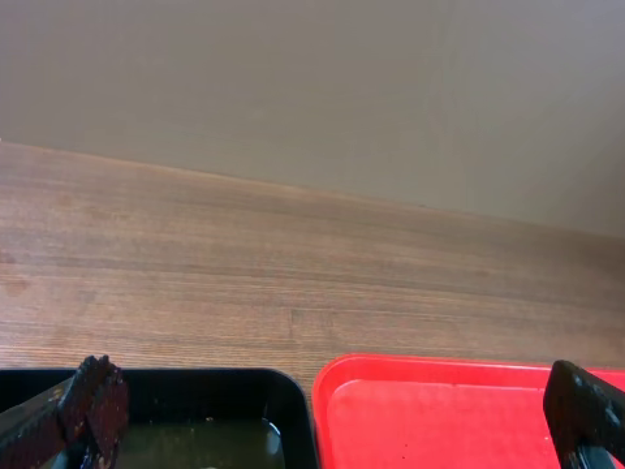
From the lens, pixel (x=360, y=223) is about 0.567 meters away.
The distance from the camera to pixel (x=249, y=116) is 0.571 meters.
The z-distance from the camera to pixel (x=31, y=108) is 0.533 meters.
